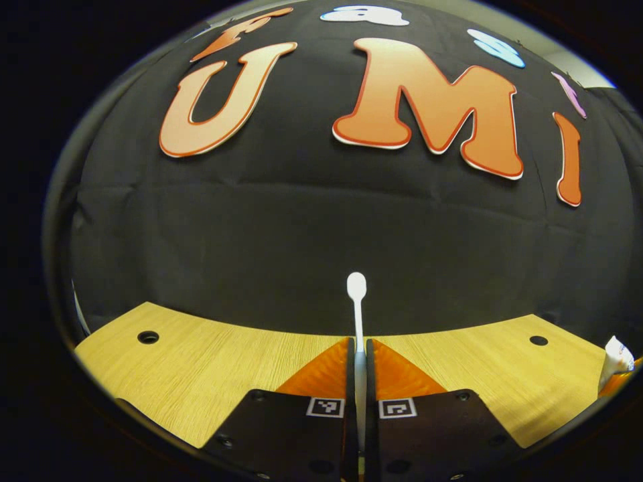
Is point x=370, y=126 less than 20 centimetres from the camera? no
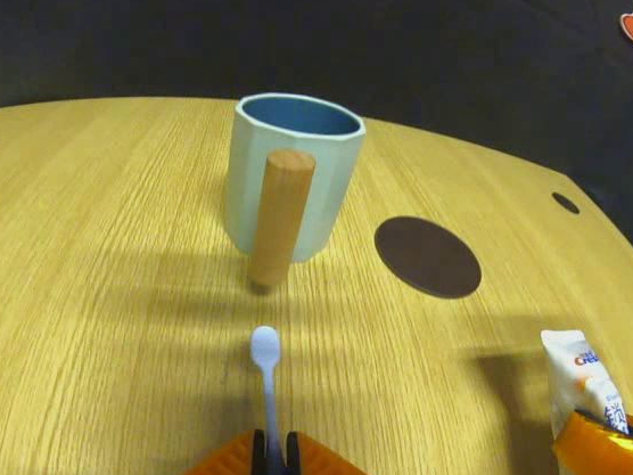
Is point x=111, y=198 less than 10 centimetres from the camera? no
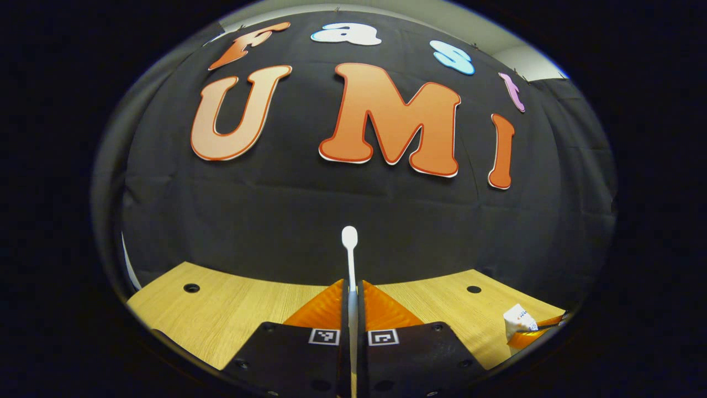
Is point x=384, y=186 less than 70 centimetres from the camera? yes
